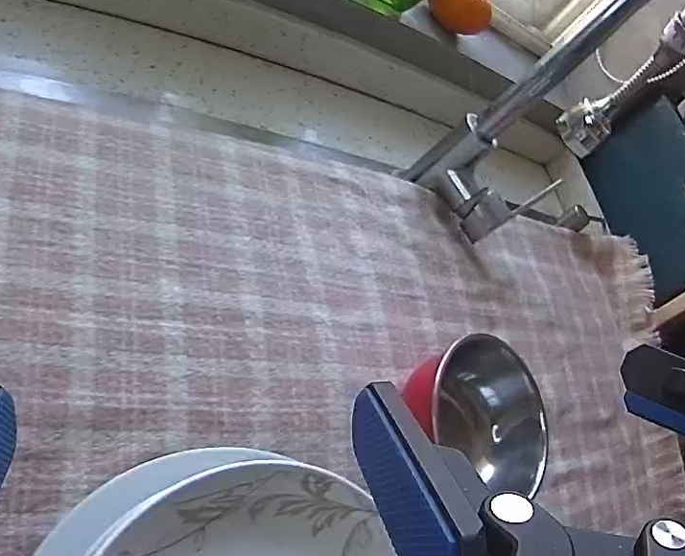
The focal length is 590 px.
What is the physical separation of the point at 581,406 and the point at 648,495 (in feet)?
0.540

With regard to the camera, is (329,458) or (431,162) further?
(431,162)

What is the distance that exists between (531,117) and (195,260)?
0.539m

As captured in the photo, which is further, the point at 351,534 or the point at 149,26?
the point at 149,26

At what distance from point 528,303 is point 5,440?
496 mm

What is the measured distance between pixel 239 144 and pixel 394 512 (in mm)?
332

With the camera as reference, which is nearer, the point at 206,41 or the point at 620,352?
the point at 206,41

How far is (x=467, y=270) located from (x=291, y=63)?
0.247 m

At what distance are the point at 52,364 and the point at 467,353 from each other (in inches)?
9.24

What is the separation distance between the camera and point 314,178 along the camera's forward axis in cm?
42.4

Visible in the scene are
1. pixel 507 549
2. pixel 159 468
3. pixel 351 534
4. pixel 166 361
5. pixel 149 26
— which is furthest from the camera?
pixel 149 26

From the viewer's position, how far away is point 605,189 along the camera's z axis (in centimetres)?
76.5

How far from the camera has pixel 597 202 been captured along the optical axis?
2.439 feet

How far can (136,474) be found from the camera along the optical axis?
0.221 meters

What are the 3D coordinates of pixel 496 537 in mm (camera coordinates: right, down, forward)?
(25, 38, 81)

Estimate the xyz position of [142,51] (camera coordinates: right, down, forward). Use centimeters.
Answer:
(-15.3, -18.1, 42.4)

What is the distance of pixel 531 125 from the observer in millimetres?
715

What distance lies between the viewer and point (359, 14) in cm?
51.2

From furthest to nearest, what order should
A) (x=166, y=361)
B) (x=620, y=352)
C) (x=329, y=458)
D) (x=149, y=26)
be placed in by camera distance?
(x=620, y=352) → (x=149, y=26) → (x=329, y=458) → (x=166, y=361)

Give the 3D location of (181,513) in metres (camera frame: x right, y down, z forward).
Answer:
(-0.058, 0.093, 0.211)

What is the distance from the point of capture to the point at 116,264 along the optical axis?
28.8cm

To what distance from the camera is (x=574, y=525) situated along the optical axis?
1.461 feet

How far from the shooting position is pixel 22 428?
0.726ft
